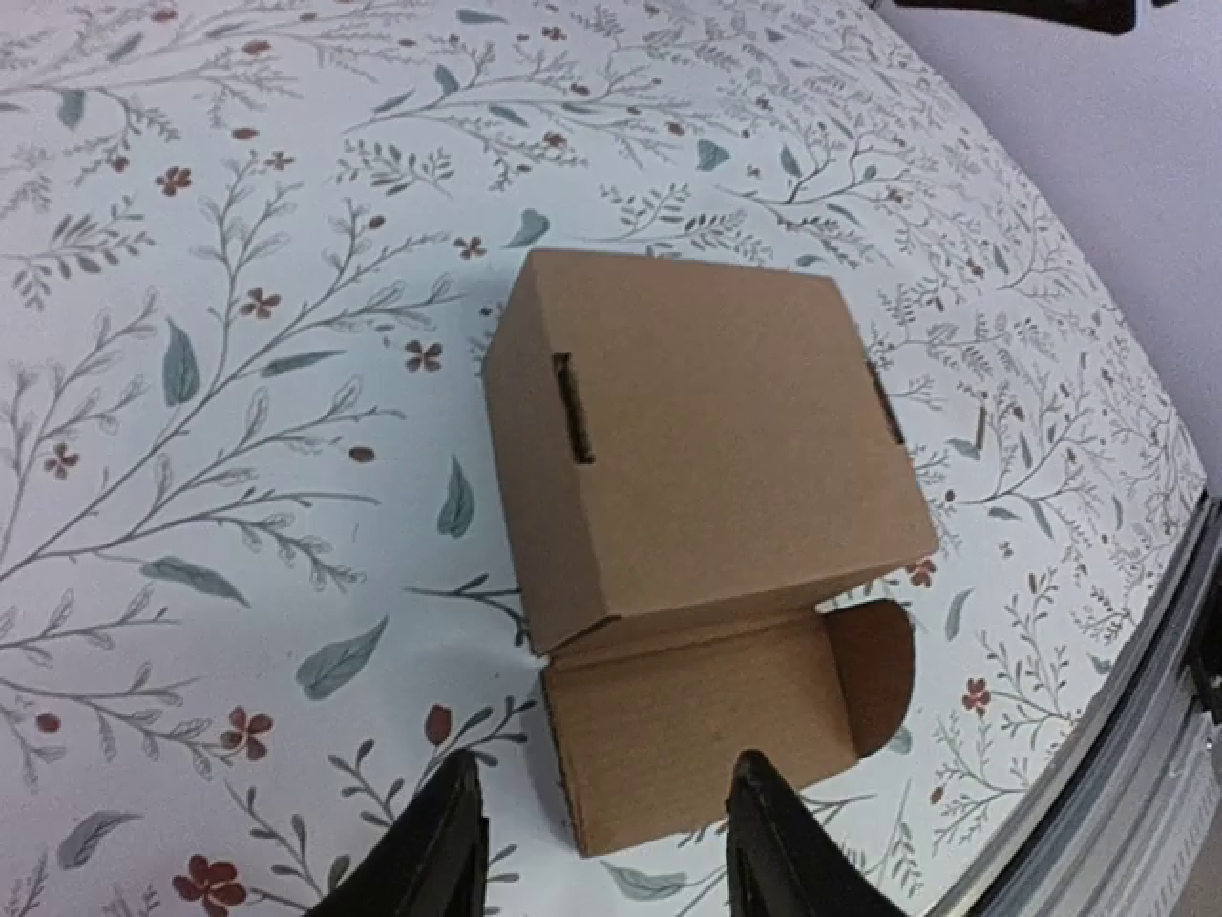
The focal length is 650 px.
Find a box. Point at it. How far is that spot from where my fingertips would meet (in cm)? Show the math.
Where the fingertips would meet: at (608, 785), depth ≈ 9.3 cm
Box: at (707, 469), depth ≈ 15.9 cm
Forward = object depth - fingertip depth = 15.9 - 9.3 = 6.6 cm
Right of the fingertips ≈ 2.5 cm
Down from the fingertips ≈ -4.8 cm
Straight-line distance = √(forward² + right² + down²) = √(6.6² + 2.5² + (-4.8)²) = 8.5 cm
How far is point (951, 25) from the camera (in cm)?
59.0
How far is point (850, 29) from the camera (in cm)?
53.4
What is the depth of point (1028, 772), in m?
0.228
